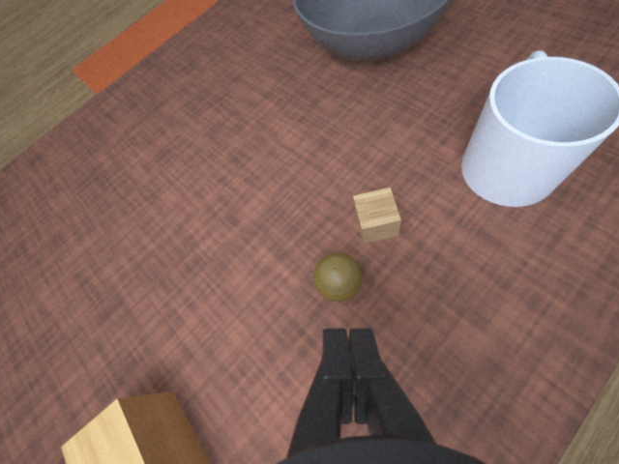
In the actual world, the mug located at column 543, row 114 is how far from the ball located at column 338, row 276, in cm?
23 centimeters
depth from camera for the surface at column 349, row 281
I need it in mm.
229 millimeters
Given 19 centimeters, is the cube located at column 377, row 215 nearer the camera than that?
nope
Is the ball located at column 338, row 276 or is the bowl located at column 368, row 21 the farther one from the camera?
the bowl
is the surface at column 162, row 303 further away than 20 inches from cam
nope
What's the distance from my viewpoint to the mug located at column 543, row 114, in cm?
25 centimeters
